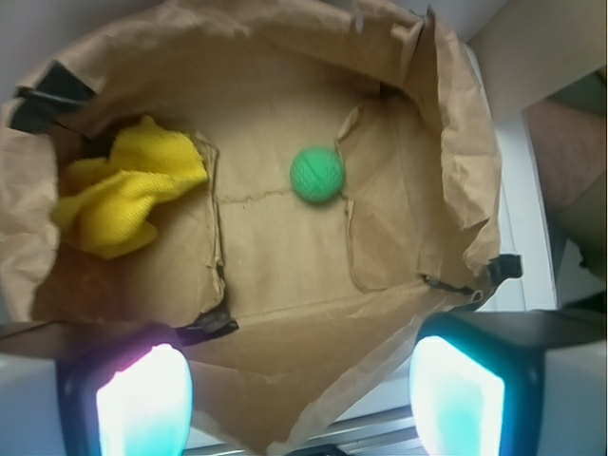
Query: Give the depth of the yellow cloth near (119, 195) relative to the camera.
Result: 20.3 cm.
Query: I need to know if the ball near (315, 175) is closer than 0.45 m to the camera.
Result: Yes
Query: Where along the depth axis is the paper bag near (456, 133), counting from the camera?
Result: It's 15.8 cm away.
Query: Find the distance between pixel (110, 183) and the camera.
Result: 19.9 cm, roughly.
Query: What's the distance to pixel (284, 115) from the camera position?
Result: The depth is 26.7 cm.
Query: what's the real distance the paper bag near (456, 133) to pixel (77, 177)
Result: 23.7 cm
